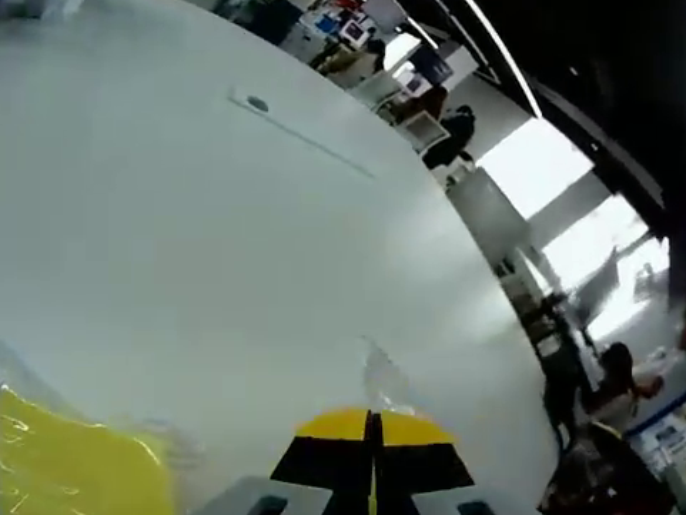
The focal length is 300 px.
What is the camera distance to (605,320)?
2652mm

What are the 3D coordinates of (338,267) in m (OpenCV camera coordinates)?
(-0.004, 0.009, 0.275)

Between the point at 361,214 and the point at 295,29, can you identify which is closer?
the point at 361,214

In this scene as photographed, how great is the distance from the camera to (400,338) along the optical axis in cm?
27.2

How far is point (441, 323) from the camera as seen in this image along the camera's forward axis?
0.35m

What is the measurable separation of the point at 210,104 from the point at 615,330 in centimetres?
428.5

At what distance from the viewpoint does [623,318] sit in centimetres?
246.4

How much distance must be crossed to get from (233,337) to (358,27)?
328.8cm

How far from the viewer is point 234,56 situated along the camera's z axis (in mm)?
423

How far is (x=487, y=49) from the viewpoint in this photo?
3.81m

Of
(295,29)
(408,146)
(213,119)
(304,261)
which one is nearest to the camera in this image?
(304,261)

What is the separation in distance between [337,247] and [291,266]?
71 millimetres

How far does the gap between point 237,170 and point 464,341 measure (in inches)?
13.17

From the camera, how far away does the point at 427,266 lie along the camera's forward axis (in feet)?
1.39

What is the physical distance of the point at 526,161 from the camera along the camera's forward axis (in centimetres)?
403.1

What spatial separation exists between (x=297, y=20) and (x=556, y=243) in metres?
4.14

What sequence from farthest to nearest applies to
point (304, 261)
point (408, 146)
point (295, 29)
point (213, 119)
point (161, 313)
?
point (295, 29)
point (408, 146)
point (213, 119)
point (304, 261)
point (161, 313)

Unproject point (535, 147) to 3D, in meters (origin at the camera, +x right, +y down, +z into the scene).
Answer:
(3.079, -1.839, 3.954)

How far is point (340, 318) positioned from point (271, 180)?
0.15 meters

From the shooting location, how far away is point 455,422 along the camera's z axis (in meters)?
0.25

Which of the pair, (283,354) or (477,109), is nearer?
(283,354)

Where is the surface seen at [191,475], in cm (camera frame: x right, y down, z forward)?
(-7.2, 9.7, 9.8)

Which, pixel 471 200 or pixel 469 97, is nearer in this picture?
pixel 471 200
